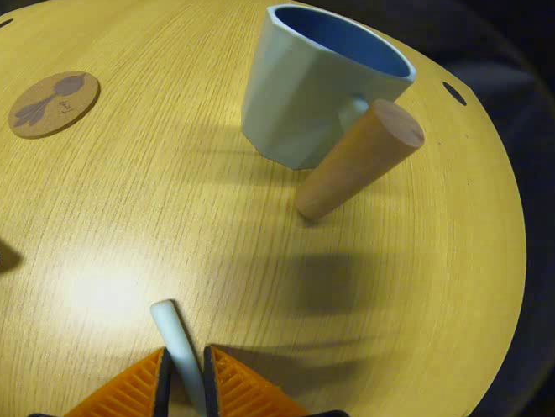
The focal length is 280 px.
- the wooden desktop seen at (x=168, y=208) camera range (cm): 15
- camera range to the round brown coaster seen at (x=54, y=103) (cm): 15
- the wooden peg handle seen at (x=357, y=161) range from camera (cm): 10
